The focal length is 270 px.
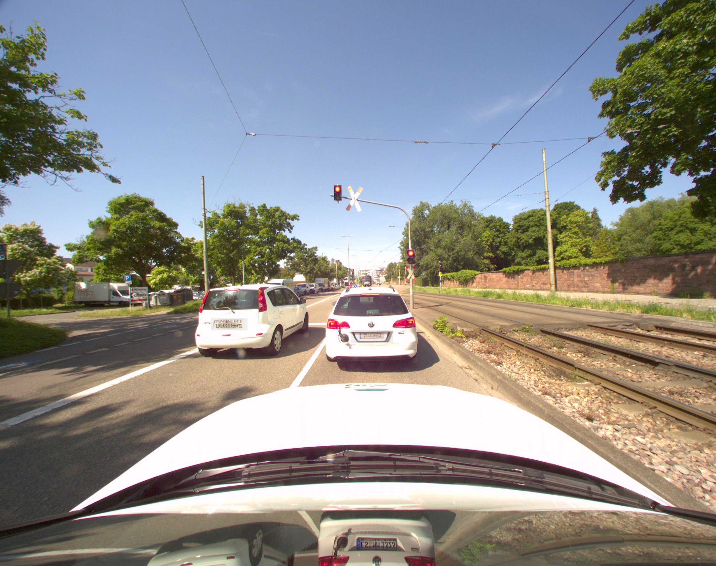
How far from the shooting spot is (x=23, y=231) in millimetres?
28276

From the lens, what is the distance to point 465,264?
175ft

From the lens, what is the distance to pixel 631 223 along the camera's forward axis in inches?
2411

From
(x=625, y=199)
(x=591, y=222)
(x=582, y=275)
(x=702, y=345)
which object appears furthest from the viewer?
(x=591, y=222)

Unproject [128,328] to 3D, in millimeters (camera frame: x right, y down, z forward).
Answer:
(-10605, 2091, 12122)

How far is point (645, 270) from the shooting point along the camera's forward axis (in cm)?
1397

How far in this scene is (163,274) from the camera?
160 feet

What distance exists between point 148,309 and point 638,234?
288 feet

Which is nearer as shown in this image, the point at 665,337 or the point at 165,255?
the point at 665,337

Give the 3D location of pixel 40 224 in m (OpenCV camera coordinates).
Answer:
(-36.94, -6.37, 30.65)

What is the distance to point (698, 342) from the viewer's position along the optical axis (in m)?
5.15

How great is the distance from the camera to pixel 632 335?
21.2 ft

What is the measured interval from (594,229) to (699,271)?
79826mm

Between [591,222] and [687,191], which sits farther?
[591,222]

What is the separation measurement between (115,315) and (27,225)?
2423cm

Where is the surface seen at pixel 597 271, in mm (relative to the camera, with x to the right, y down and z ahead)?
(14789, -608, 16878)

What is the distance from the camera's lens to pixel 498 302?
49.8 feet

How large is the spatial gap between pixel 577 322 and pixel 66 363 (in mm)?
13025

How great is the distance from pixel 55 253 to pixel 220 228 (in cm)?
2357

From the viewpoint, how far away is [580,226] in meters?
69.9

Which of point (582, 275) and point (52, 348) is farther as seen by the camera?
point (582, 275)

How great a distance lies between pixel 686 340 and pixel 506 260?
8161 centimetres

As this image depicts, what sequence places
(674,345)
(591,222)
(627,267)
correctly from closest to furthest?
(674,345)
(627,267)
(591,222)
